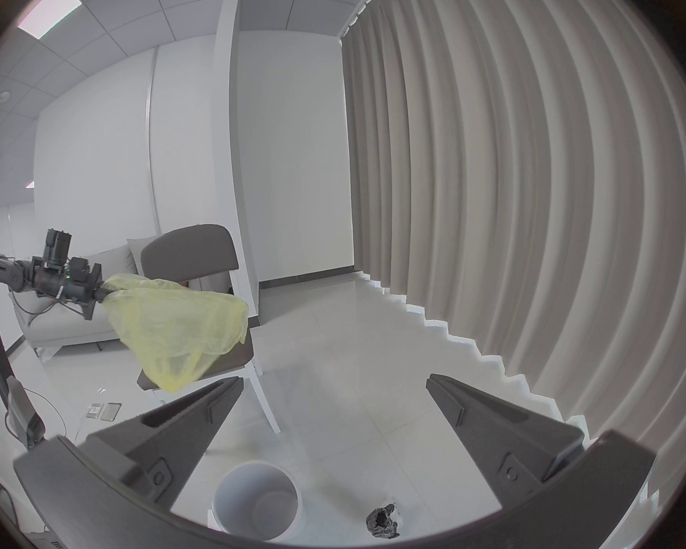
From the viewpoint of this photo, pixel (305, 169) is 192 centimeters away.
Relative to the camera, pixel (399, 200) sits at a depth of 149 centimeters.
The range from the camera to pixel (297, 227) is 206 centimeters.
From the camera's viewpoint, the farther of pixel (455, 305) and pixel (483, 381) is pixel (455, 305).
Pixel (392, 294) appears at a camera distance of 179 centimeters.
